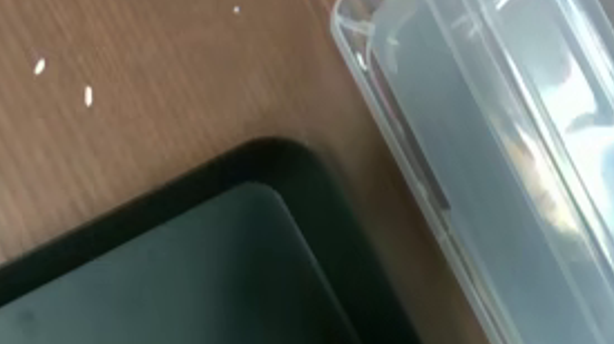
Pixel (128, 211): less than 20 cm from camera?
no
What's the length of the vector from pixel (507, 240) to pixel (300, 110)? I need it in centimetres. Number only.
10.7
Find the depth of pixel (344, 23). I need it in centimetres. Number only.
34.1
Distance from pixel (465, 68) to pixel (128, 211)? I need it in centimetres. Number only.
13.8
